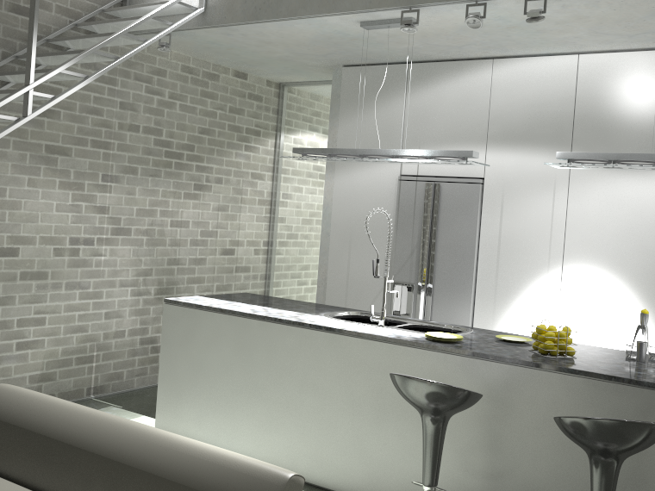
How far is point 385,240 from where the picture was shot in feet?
21.5

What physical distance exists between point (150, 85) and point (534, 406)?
14.1 feet

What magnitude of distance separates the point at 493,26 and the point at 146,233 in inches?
134

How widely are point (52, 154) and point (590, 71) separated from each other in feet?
13.4

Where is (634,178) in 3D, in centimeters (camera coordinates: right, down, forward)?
(219, -48, 544)

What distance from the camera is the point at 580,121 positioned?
18.6 ft

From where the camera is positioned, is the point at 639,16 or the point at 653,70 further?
the point at 653,70

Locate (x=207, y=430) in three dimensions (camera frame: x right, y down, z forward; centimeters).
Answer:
(-80, 123, 514)

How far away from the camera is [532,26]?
5.04m

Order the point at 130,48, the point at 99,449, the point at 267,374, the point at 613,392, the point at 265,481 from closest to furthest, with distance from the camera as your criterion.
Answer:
1. the point at 265,481
2. the point at 99,449
3. the point at 613,392
4. the point at 267,374
5. the point at 130,48

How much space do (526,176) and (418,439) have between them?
2.50 m

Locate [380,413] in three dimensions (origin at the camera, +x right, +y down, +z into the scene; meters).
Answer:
(0.30, 0.96, 4.41)

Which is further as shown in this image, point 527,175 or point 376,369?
point 527,175

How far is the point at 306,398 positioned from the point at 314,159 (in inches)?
69.9

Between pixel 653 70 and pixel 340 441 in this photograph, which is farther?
pixel 653 70

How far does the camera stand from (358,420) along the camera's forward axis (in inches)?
177

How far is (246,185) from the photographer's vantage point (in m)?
7.72

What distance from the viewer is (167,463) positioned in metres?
3.01

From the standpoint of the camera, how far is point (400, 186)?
254 inches

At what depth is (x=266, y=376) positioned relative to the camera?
486cm

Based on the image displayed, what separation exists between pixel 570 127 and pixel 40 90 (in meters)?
3.96

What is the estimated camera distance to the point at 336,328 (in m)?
4.57

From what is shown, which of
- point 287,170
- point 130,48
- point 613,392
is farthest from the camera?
point 287,170
